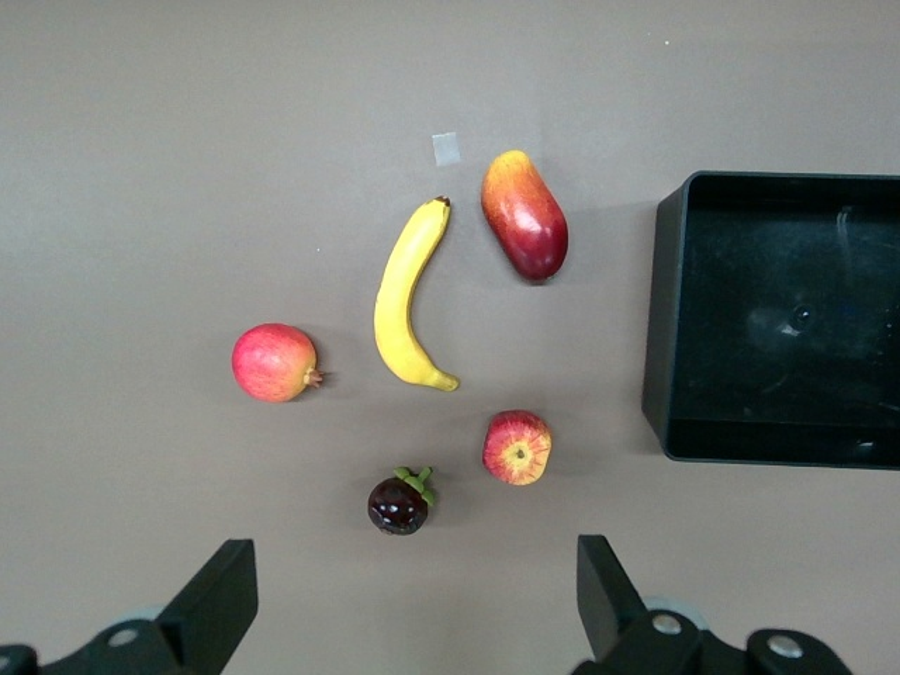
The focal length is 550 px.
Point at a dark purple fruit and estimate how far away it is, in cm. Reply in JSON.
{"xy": [398, 499], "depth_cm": 53.3}
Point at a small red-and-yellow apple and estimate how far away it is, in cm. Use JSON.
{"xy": [516, 442], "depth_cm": 50.6}
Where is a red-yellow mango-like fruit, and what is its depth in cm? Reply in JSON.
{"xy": [521, 207], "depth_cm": 48.3}
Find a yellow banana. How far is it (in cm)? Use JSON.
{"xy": [401, 352], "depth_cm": 53.0}
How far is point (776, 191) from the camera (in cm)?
48.1
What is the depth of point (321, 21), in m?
0.517
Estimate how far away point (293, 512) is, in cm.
59.7
